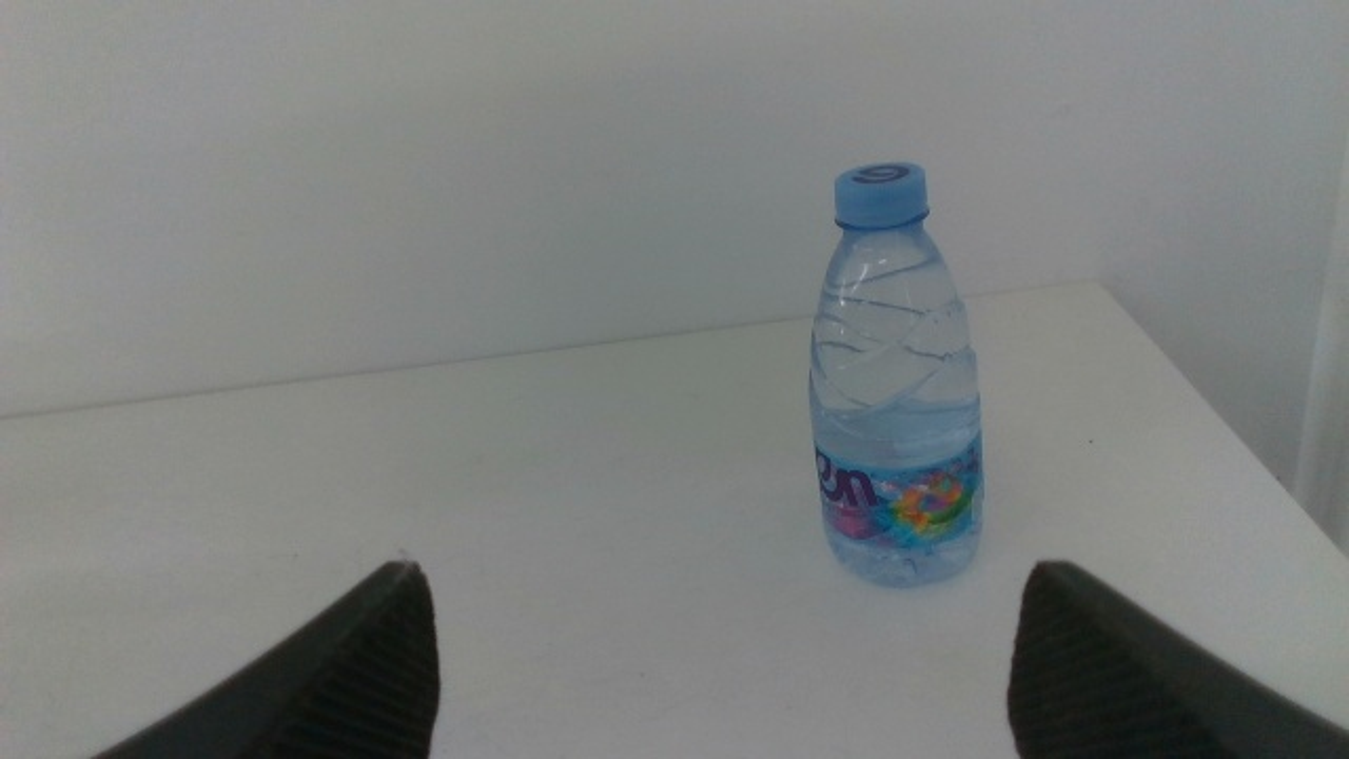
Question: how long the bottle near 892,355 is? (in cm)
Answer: 16.0

